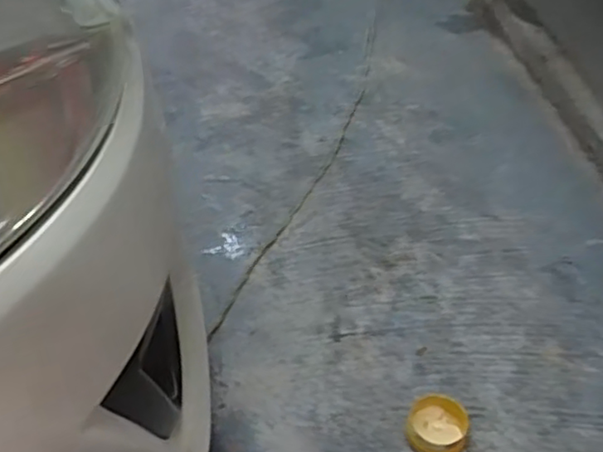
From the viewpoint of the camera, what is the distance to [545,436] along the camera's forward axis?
0.965 m

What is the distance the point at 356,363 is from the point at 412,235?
27.5cm

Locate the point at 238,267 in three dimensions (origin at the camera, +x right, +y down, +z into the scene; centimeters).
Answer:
(-11.9, 7.8, 123.5)

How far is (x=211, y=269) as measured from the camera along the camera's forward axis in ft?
4.094

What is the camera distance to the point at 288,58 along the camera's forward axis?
159.8 centimetres

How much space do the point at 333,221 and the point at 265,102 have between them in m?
0.382

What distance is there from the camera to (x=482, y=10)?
1801 mm

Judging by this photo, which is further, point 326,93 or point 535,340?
point 326,93

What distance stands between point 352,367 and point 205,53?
40.26 inches

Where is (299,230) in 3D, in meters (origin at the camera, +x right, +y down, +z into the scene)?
(-0.003, 0.008, 1.226)

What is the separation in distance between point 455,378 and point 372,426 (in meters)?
0.156

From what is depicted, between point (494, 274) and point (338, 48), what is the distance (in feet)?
2.194

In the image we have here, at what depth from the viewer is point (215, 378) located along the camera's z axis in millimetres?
1057

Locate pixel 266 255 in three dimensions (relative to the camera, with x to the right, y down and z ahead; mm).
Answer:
(-65, 56, 1232)

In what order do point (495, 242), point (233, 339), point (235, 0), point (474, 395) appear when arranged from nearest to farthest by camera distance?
point (474, 395) → point (233, 339) → point (495, 242) → point (235, 0)

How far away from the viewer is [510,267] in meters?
1.147

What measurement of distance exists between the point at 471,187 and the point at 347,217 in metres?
0.260

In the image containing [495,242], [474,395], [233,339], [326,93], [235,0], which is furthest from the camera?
[235,0]

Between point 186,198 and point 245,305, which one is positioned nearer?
point 245,305

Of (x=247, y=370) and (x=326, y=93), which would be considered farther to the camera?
(x=326, y=93)

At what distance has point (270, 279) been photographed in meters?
1.173

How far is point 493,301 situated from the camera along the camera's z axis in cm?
113.4

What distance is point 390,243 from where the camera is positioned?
4.024 ft
